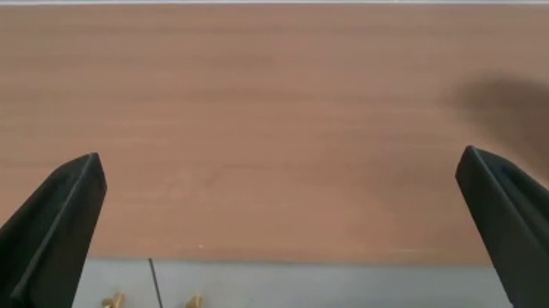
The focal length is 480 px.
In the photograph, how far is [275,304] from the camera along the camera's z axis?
1.485ft

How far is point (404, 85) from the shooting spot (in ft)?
2.098

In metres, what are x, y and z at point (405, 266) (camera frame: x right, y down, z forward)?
(0.111, 0.095, 0.401)

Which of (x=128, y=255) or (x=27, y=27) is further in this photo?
(x=27, y=27)

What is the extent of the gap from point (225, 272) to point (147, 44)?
44.0cm

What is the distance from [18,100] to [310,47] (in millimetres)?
413

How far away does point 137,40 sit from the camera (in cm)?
73.9

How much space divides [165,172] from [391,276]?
0.239 m

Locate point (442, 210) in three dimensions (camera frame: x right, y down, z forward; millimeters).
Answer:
(154, 53, 442)

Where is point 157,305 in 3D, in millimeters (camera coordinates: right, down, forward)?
(-117, 152, 458)

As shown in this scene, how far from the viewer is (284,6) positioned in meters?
0.869

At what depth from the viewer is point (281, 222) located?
42.4 cm

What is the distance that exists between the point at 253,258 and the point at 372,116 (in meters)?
0.257

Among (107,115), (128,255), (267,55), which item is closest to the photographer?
(128,255)

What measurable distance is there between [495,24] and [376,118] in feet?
1.316

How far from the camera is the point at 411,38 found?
0.768 m

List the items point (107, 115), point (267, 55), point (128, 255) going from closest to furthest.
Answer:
point (128, 255), point (107, 115), point (267, 55)

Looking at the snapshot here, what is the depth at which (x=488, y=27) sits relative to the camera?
816 millimetres

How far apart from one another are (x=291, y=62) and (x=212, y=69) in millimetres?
113

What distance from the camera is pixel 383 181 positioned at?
0.474 m

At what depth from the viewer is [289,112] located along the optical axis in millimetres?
574

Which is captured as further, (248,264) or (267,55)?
(267,55)

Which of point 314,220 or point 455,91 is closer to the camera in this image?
point 314,220
